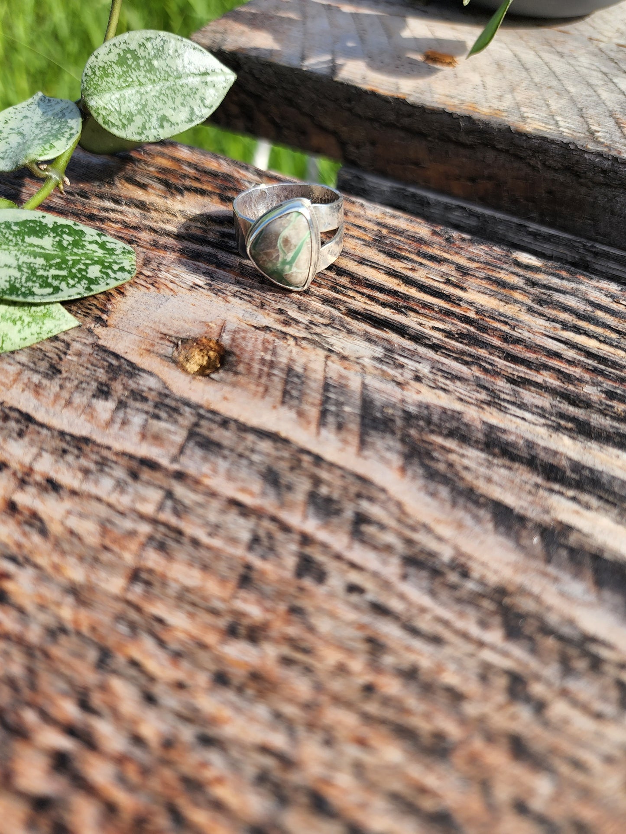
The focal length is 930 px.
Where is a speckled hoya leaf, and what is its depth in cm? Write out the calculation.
Position in the image: (153, 85)
Opposite edges: (82, 88), (235, 78)
Size in the image = √((235 − 82)² + (88 − 78)²) = 153 px
True size ≈ 3.0 cm
Distance = focal length × true size ÷ size in the image = 930 × 3.0 ÷ 153 = 18.2 cm
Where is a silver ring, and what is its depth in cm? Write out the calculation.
Position in the image: (289, 230)
Opposite edges: (234, 217), (342, 242)
Size in the image = √((342 − 234)² + (242 − 217)²) = 111 px
True size ≈ 2.2 cm
Distance = focal length × true size ÷ size in the image = 930 × 2.2 ÷ 111 = 18.4 cm
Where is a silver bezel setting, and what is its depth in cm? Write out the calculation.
Position in the image: (313, 228)
Opposite edges: (284, 201), (298, 292)
Size in the image = √((298 − 284)² + (292 − 201)²) = 92 px
True size ≈ 1.8 cm
Distance = focal length × true size ÷ size in the image = 930 × 1.8 ÷ 92 = 18.2 cm
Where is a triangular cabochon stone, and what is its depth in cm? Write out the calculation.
Position in the image: (284, 249)
Opposite edges: (284, 214), (284, 285)
Size in the image = 285 − 214 = 71 px
True size ≈ 1.3 cm
Distance = focal length × true size ÷ size in the image = 930 × 1.3 ÷ 71 = 17.0 cm
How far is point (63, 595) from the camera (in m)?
0.123
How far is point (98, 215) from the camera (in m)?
0.181
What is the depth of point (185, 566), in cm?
12.7
